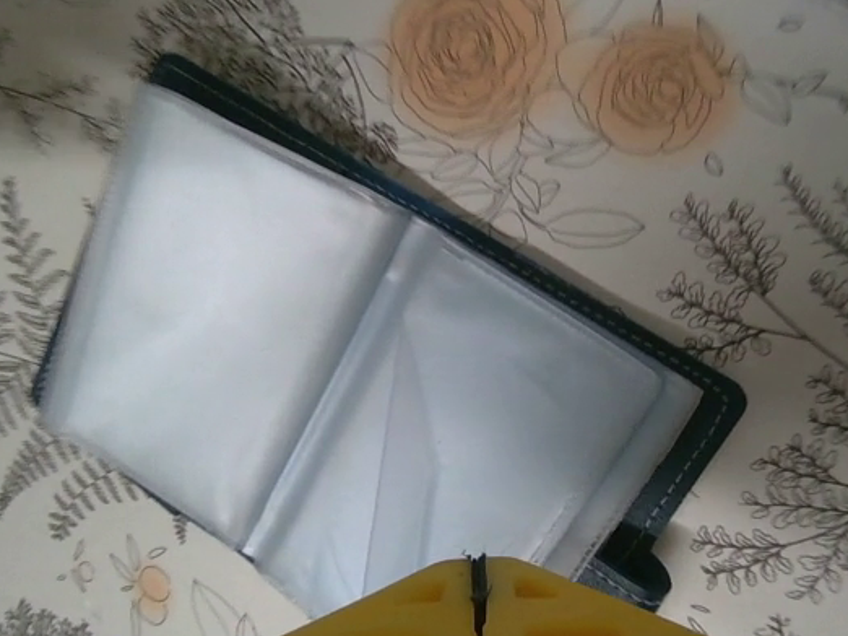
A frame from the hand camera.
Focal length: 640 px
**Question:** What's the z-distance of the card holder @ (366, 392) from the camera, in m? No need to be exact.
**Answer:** roughly 0.14 meters

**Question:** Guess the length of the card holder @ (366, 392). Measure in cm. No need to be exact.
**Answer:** roughly 15 centimeters

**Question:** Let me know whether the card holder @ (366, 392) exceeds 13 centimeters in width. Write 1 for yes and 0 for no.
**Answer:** 0

